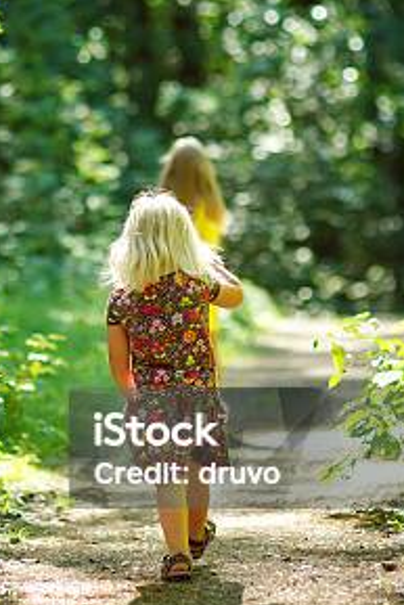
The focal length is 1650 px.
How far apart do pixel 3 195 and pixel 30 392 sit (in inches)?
371

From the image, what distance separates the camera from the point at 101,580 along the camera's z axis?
739 centimetres

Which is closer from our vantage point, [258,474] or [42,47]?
[258,474]

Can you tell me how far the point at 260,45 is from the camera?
93.9 feet

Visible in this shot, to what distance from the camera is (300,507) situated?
935cm

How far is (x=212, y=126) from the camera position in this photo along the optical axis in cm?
2788

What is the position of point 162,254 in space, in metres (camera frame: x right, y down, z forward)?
(-0.18, -0.22, 7.44)

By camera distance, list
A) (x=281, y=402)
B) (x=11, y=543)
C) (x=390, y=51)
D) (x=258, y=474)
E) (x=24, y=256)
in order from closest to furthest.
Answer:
(x=11, y=543) < (x=258, y=474) < (x=281, y=402) < (x=24, y=256) < (x=390, y=51)

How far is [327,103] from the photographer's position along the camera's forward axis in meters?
28.5

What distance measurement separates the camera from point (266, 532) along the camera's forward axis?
28.2 feet

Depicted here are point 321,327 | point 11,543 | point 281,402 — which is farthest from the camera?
point 321,327

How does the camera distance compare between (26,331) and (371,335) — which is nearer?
(371,335)

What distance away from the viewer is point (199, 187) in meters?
10.4

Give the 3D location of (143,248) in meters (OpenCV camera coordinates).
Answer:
(-0.26, -0.25, 7.43)

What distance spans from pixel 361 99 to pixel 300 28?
1.68m

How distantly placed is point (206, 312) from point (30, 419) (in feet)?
13.2

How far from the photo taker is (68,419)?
11.9m

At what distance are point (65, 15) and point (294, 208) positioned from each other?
8297 mm

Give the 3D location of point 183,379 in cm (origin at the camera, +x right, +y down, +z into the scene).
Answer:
(-9, 35, 752)

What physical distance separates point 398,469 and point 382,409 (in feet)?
5.28

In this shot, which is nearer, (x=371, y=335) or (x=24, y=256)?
(x=371, y=335)

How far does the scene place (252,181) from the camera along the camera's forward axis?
2764cm

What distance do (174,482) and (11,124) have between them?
557 inches
